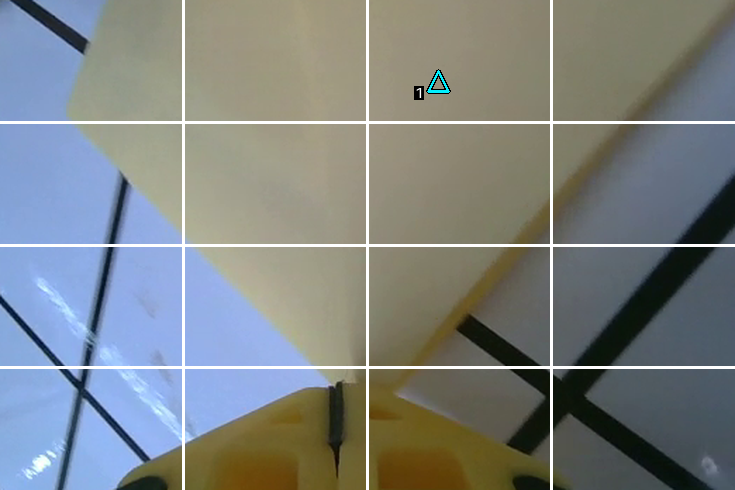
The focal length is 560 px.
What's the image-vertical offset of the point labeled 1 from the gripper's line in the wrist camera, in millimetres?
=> The point labeled 1 is 53 millimetres up.
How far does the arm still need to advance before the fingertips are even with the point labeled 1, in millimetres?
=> Approx. 16 millimetres.
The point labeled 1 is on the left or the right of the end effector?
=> Should be right.
